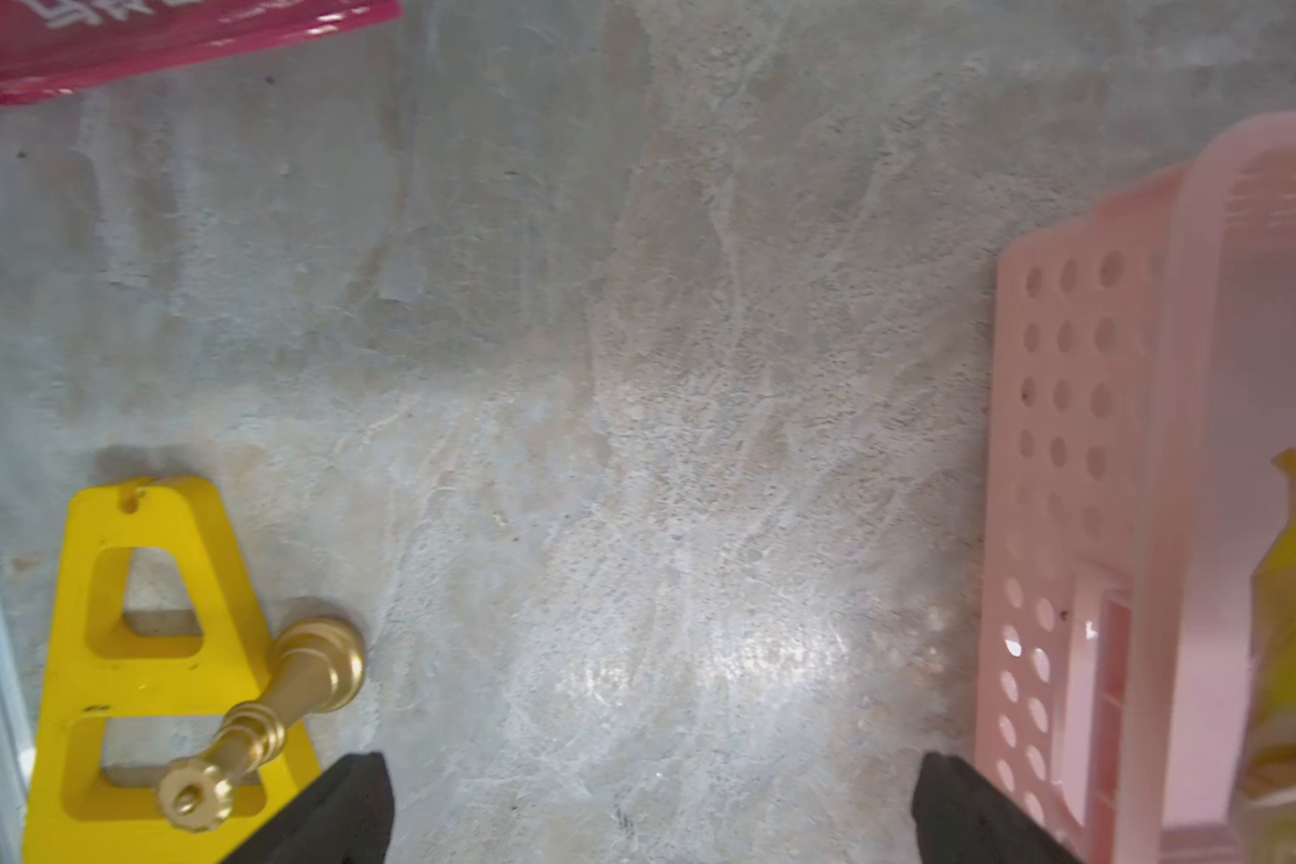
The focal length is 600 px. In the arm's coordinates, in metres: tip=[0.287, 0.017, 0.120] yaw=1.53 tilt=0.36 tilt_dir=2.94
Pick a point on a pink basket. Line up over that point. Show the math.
Pink basket: pixel (1293, 293)
Spot straight below the gripper: (635, 552)
Offset right in the image: about 0.223 m
Offset up in the image: about 0.082 m
Image right, in the arm's axes = (cos(yaw), sin(yaw)) = (cos(1.53), sin(1.53)) = (0.041, 0.999)
Image up, in the arm's axes = (-sin(yaw), cos(yaw)) = (-0.999, 0.041)
Move = offset right * image right + offset up * image up = 0.223 * (0.041, 0.999) + 0.082 * (-0.999, 0.041) = (-0.073, 0.226) m
Goal = tip + move = (0.287, 0.017) + (-0.073, 0.226) = (0.214, 0.243) m
Distance to move = sqrt((-0.073)^2 + 0.226^2) = 0.237 m
Lined up to begin with (within 0.02 m)? 0.237 >= 0.02, so no
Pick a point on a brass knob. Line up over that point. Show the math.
Brass knob: pixel (318, 650)
Spot straight below the gripper: (635, 552)
Offset right in the image: about -0.103 m
Offset up in the image: about -0.024 m
Image right, in the arm's axes = (cos(yaw), sin(yaw)) = (cos(1.53), sin(1.53)) = (0.041, 0.999)
Image up, in the arm's axes = (-sin(yaw), cos(yaw)) = (-0.999, 0.041)
Move = offset right * image right + offset up * image up = -0.103 * (0.041, 0.999) + (-0.024) * (-0.999, 0.041) = (0.020, -0.104) m
Goal = tip + move = (0.287, 0.017) + (0.020, -0.104) = (0.307, -0.087) m
Distance to move = sqrt(0.020^2 + (-0.104)^2) = 0.106 m
Lined up to begin with (within 0.02 m)? 0.106 >= 0.02, so no
